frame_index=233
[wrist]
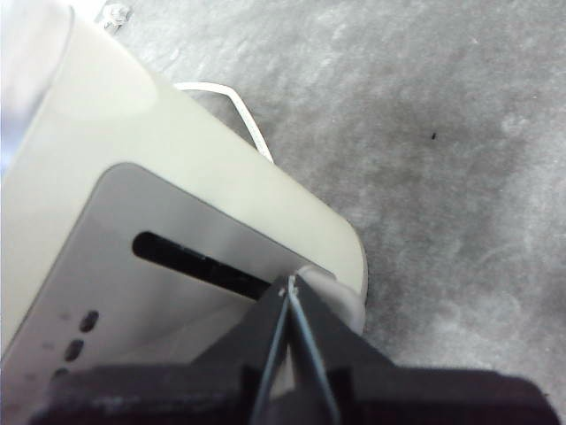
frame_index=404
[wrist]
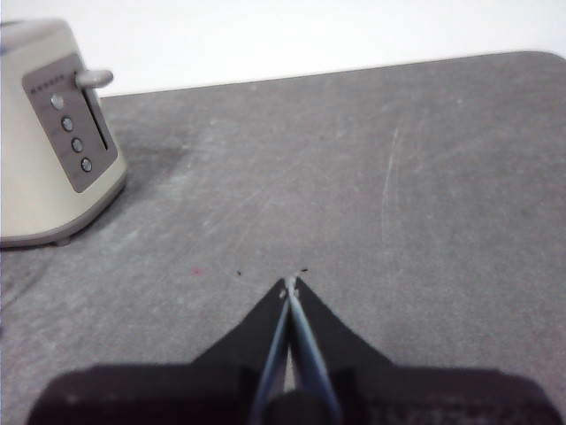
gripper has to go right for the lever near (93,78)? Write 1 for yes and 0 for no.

0

